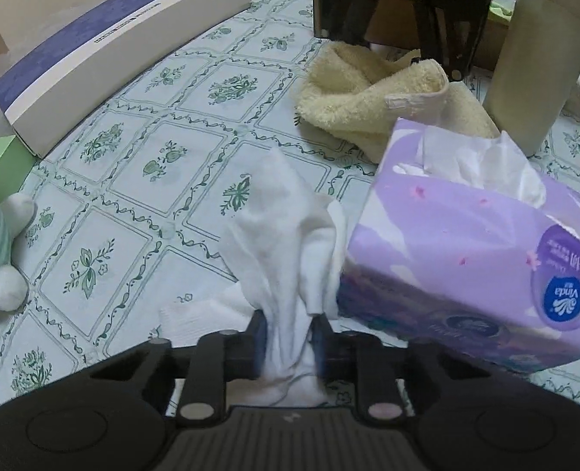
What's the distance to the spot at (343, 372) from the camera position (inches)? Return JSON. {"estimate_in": 3.7}
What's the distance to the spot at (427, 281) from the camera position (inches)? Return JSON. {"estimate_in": 4.4}
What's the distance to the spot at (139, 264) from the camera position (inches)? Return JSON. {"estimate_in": 7.5}
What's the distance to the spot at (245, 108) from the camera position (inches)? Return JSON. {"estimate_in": 10.1}
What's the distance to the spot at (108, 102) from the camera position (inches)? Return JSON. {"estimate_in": 11.2}
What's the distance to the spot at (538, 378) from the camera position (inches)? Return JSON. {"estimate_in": 5.2}
